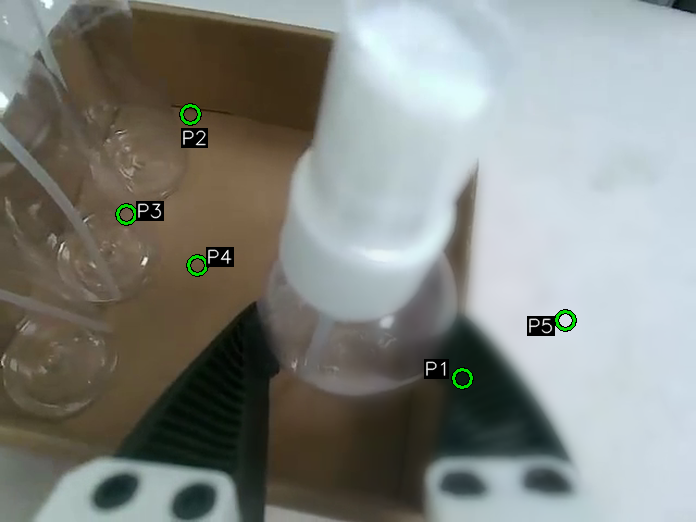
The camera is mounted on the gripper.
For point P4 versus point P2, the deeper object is point P2.
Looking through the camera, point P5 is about 211 mm away.
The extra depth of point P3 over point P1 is 97 mm.
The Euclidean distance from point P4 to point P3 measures 37 mm.
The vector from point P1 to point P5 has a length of 124 mm.
